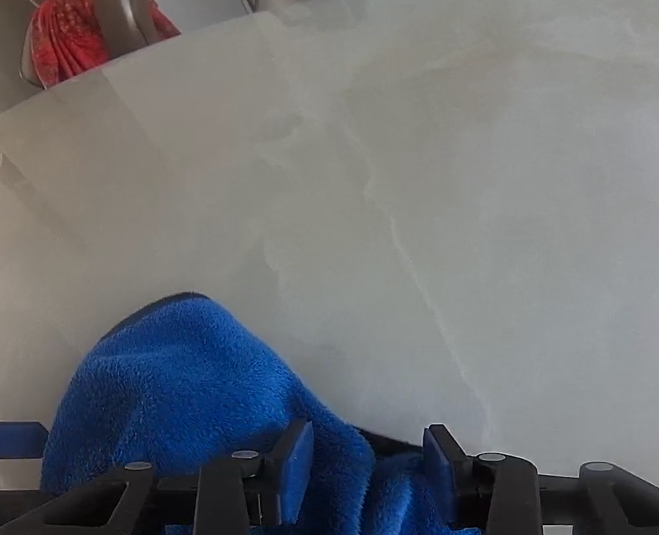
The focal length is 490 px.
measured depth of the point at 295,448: 11.4 centimeters.
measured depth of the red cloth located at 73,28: 97.8 centimeters.
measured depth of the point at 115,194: 37.4 centimeters.
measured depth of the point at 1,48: 222.0 centimeters.
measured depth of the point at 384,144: 28.7 centimeters.
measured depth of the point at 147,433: 13.7 centimeters.
